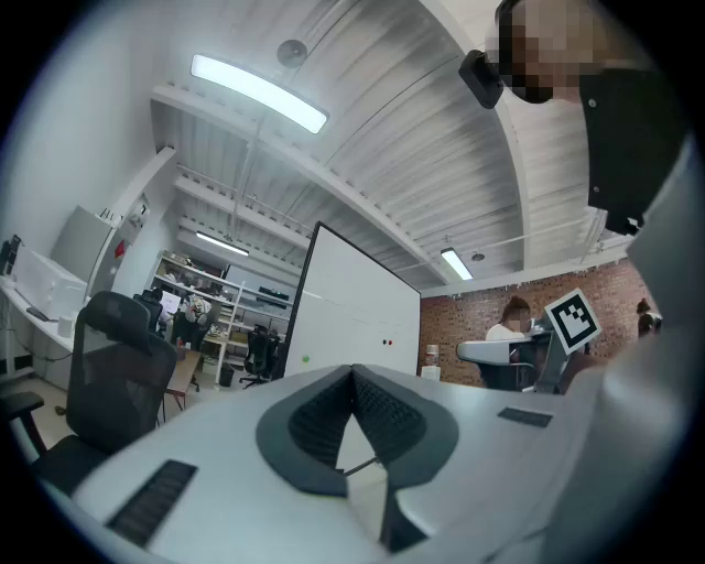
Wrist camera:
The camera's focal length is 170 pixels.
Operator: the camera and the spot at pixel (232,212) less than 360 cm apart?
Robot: yes
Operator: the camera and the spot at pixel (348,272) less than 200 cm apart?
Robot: yes
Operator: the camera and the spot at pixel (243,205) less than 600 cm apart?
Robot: yes
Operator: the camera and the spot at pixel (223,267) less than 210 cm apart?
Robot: no
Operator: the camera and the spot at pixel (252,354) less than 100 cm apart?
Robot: no
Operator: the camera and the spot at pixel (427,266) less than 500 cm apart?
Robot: yes
